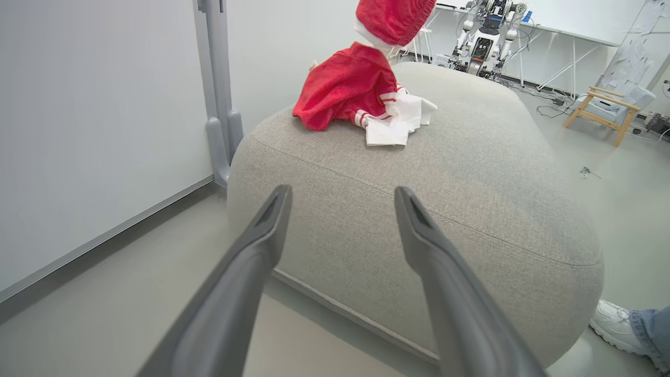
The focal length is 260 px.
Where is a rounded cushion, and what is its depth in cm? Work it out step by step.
Position in the image: (419, 173)
Edge pixels: (265, 120), (601, 292)
Size in the image = sqrt((601 - 265)^2 + (292 - 120)^2) = 377 px
Physical size ≈ 50.2 cm
Distance from the camera = focal length * physical size / size in the image = 260 * 50.2 / 377 = 34.6 cm
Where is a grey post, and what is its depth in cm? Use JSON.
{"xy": [218, 78], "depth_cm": 60.7}
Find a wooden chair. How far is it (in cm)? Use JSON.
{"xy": [607, 107], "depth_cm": 213.1}
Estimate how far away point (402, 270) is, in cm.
31.7
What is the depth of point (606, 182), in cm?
133.4
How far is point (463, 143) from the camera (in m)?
0.401
